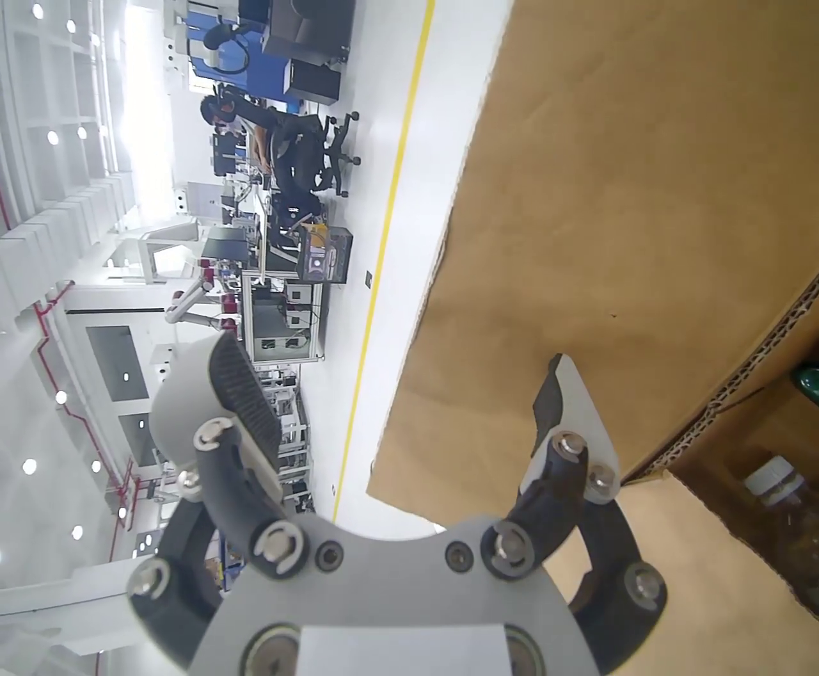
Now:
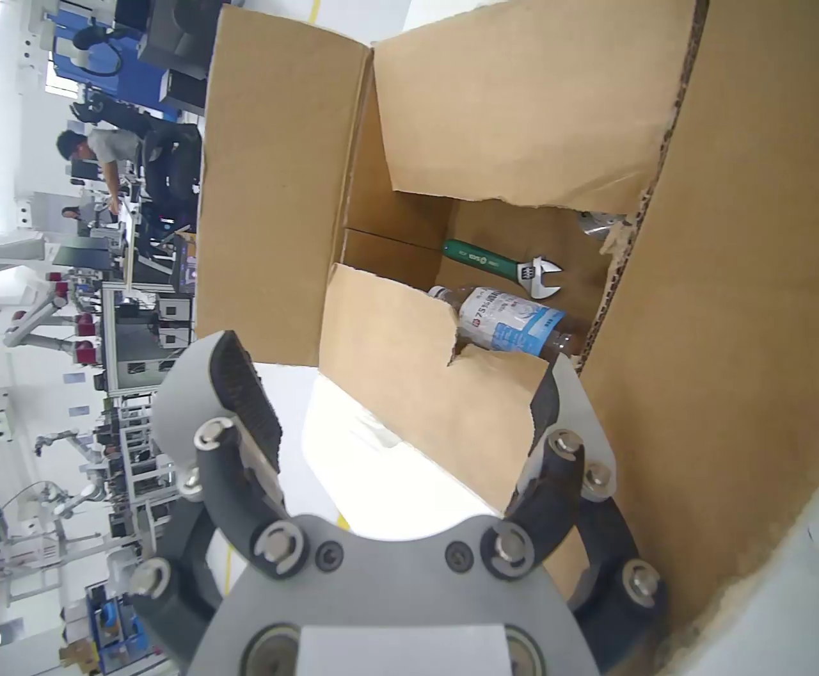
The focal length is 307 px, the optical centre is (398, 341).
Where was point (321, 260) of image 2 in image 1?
hidden
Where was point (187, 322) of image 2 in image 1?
[309, 306]
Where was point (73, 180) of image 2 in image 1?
[216, 173]
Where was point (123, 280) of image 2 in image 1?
[258, 268]
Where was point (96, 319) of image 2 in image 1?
[237, 299]
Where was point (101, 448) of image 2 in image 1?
hidden
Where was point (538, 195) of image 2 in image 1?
out of view
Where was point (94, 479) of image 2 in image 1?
hidden
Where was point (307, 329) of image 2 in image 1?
hidden
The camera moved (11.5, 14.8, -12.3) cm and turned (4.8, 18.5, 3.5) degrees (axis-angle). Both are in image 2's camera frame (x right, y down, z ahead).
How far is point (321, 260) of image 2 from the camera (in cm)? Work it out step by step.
In image 1: hidden, so can't triangulate
Depth ≈ 30.5 cm
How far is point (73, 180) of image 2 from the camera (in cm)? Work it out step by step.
In image 1: (216, 173)
Lens distortion: too large to triangulate
Depth ≈ 342.0 cm
